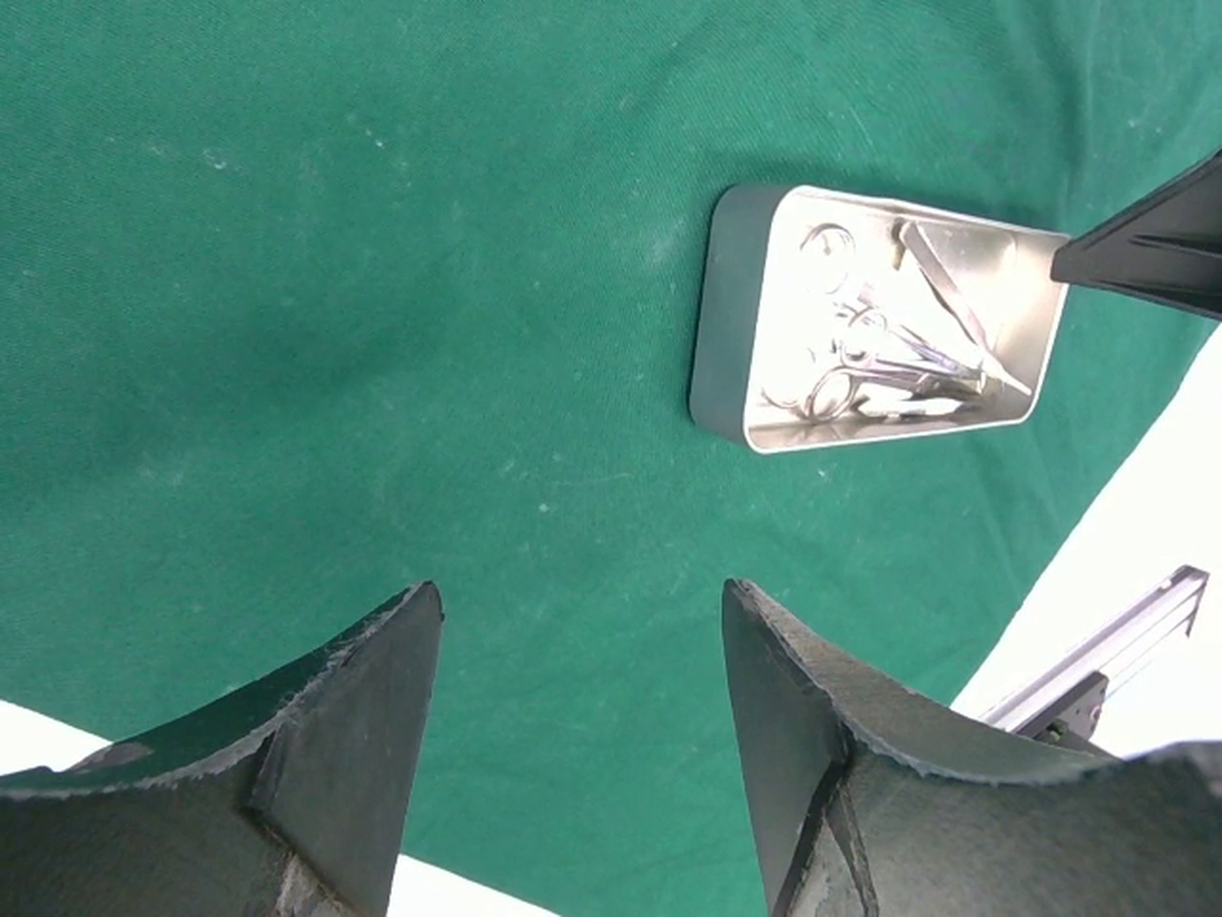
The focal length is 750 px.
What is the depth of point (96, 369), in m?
0.17
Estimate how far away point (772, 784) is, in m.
0.11
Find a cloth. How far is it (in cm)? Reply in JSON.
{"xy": [350, 268], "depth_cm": 18.9}
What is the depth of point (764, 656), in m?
0.11
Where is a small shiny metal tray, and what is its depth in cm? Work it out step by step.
Position in the image: (812, 266)
Endpoints: (864, 442), (896, 202)
Size in the image = sqrt((896 - 864)^2 + (442 - 202)^2) = 242 px
True size ≈ 9.7 cm
Distance = focal length * true size / size in the image = 750 * 9.7 / 242 = 30.1 cm
